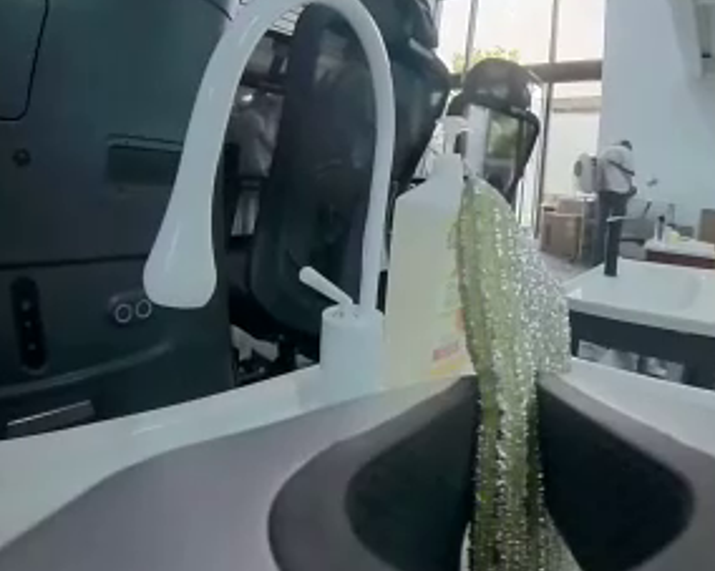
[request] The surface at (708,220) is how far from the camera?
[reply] Approx. 2.93 m
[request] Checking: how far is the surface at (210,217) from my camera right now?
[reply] Approx. 0.17 m
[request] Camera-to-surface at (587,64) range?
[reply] Approx. 3.82 m
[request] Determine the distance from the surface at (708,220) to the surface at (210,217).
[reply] Approx. 4.76 m
